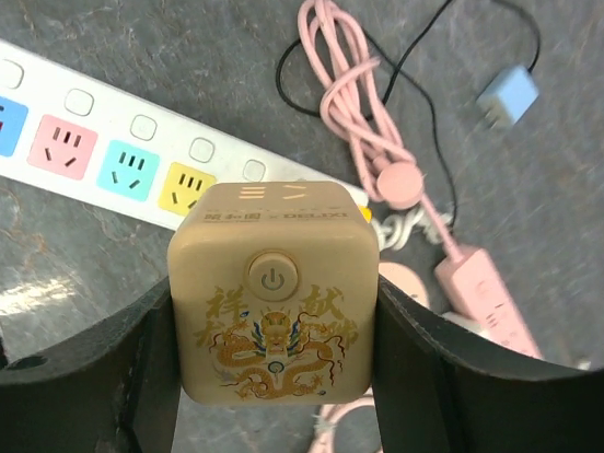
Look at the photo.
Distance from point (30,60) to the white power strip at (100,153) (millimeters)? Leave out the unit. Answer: 68
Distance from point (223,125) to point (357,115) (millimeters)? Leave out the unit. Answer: 108
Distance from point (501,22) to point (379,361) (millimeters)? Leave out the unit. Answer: 438
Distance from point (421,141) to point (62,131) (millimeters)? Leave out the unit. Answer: 305
